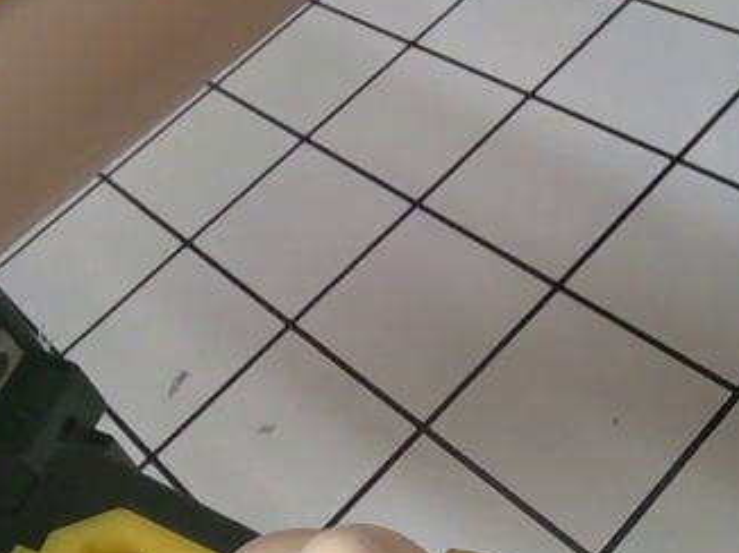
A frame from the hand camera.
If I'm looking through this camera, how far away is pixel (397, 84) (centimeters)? 57.6 cm from the camera.
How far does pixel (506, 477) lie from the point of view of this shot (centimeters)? About 40.0 cm from the camera.
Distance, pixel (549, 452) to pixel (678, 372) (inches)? About 2.7 in.
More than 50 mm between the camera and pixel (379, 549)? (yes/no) yes
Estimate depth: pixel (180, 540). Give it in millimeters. I'd estimate 141 mm.
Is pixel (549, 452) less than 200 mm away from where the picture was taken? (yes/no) no
